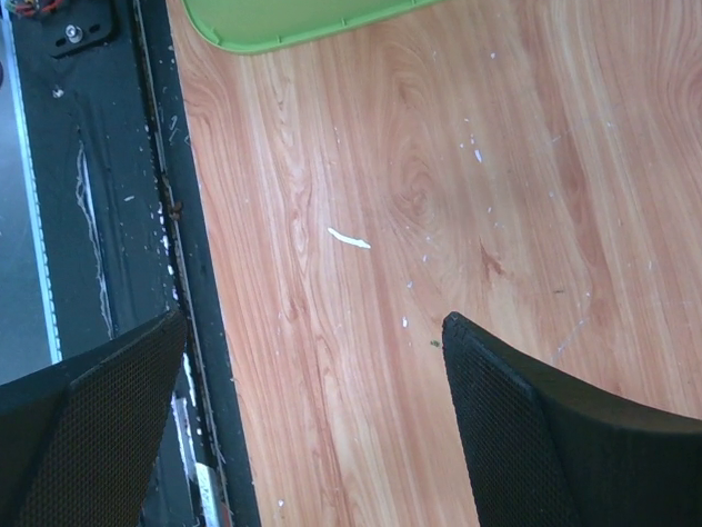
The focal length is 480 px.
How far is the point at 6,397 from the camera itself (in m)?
0.079

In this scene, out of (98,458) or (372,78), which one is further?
(372,78)

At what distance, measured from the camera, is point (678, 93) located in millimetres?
307

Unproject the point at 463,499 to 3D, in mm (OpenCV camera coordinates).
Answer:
(76, 160, 326)

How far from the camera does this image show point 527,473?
3.46 inches

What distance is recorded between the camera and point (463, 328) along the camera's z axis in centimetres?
13.1

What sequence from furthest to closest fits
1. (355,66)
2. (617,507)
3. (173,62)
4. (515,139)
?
1. (173,62)
2. (355,66)
3. (515,139)
4. (617,507)

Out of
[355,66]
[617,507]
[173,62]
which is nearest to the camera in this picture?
[617,507]

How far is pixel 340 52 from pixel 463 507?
13.15 inches

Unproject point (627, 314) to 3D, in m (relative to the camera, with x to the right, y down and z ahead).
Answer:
(0.175, 0.032, 0.308)

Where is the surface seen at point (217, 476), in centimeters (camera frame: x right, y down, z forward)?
(-10.5, 16.7, 37.0)

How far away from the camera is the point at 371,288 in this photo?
0.343 meters

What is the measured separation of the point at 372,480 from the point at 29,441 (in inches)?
11.88

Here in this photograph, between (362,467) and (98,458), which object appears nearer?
(98,458)

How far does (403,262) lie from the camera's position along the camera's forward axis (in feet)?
1.113

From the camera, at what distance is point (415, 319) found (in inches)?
13.23

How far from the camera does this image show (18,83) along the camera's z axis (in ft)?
1.355

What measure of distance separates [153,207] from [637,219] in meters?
0.351

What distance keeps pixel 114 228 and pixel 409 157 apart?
0.810 ft

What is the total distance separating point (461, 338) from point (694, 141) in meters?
0.271

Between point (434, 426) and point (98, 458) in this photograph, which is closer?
point (98, 458)

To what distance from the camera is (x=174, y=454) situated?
37.2cm

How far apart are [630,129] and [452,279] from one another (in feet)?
0.485
